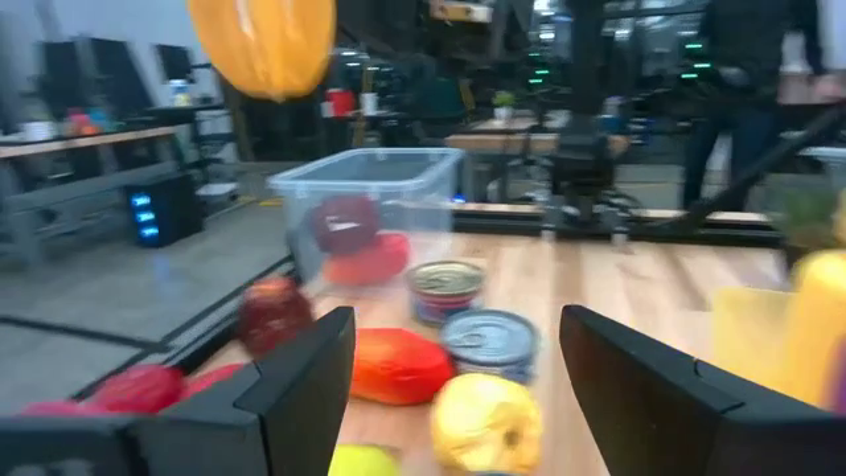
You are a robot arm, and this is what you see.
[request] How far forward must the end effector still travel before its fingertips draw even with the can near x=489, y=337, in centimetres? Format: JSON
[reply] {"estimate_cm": 23.2}
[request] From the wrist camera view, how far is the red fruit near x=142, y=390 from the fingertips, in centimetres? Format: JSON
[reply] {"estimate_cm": 29.4}
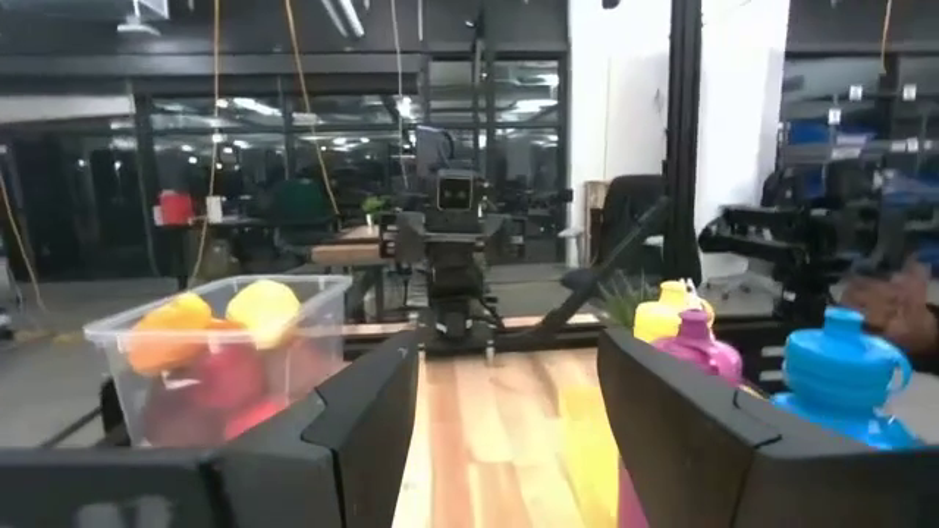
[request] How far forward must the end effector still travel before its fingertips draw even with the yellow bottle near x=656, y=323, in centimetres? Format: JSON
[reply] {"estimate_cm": 19.4}
